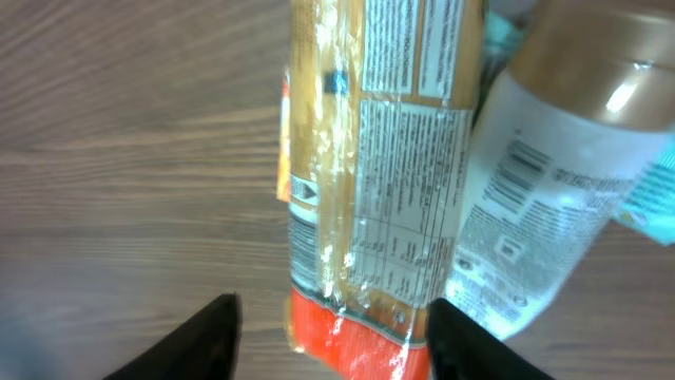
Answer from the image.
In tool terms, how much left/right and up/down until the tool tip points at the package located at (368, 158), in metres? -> right: 0.013 m; up: 0.026 m
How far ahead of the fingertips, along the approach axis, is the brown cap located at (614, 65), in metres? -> 0.016 m
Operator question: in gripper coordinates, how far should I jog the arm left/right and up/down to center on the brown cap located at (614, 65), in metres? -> right: 0.068 m; up: 0.064 m
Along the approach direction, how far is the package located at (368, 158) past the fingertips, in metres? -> 0.056 m
